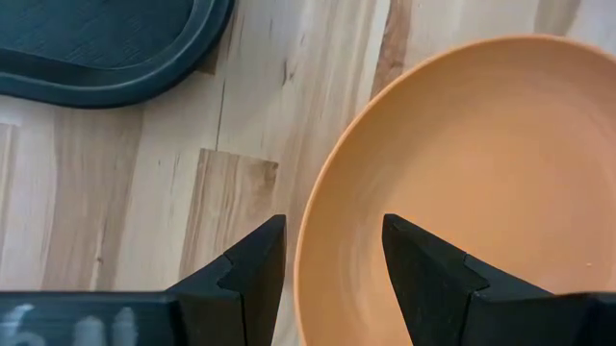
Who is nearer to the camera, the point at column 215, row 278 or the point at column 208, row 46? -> The point at column 215, row 278.
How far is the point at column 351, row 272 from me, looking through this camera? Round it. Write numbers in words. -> Nineteen centimetres.
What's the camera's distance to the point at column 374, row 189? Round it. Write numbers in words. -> Eighteen centimetres.
